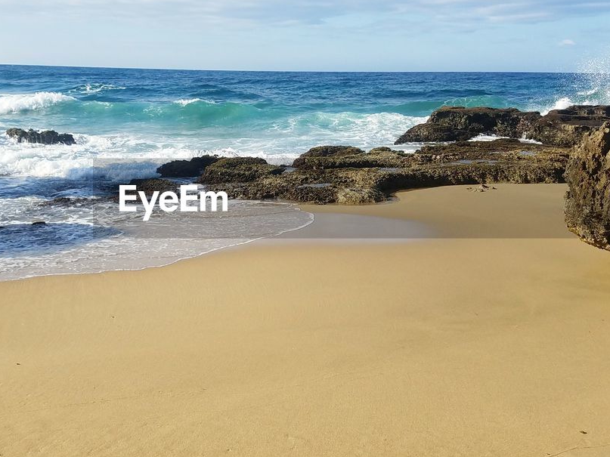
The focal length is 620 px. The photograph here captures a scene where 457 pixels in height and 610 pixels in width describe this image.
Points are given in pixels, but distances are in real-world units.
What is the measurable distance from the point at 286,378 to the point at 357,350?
2.14ft

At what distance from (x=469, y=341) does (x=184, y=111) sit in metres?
25.8

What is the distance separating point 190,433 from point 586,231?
14.6 ft

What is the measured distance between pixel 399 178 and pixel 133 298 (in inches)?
275

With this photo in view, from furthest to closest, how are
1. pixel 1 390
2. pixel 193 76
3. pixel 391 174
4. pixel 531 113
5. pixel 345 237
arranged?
pixel 193 76, pixel 531 113, pixel 391 174, pixel 345 237, pixel 1 390

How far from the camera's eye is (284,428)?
3.30 metres

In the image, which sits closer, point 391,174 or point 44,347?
point 44,347

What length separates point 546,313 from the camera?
16.8 feet

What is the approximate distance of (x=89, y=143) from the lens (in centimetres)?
1820

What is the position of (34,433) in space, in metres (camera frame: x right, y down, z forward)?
(-1.43, 1.09, 3.21)

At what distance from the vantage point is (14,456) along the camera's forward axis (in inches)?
118

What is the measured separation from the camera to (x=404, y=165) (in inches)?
511

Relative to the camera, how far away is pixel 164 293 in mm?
5667

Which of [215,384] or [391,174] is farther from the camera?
[391,174]

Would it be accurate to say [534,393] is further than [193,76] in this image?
No

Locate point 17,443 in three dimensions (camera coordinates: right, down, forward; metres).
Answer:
(-1.48, 1.11, 3.12)

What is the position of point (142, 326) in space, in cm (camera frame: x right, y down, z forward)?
(-128, 77, 482)

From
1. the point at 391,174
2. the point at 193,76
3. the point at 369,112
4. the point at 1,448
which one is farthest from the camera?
the point at 193,76

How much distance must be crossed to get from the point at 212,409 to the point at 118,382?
0.71 metres

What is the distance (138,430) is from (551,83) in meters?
66.7

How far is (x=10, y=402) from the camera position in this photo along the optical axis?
11.6 ft

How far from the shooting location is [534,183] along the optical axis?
11.8m

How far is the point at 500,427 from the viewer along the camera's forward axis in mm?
3392
